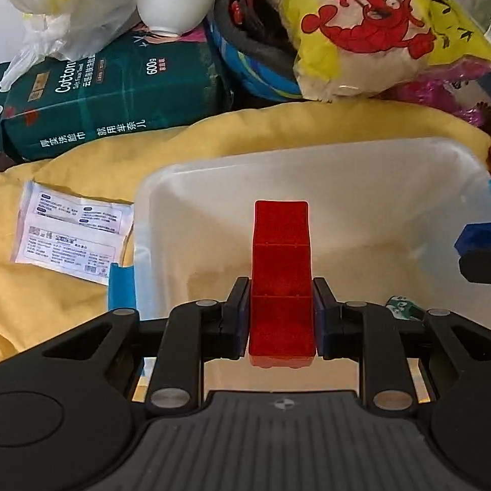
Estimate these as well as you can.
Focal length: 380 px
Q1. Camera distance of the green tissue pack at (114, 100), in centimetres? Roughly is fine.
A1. It's about 36 cm away.

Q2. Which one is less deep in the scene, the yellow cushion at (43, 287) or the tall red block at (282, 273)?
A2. It's the tall red block.

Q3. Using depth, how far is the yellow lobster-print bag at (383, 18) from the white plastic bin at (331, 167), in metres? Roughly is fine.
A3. My estimate is 0.17 m.

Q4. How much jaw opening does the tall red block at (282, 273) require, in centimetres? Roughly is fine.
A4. 2 cm wide.

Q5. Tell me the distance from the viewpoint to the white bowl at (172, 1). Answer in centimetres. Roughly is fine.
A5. 37 cm from the camera.

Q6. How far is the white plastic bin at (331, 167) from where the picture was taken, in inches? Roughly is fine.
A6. Around 11 in.

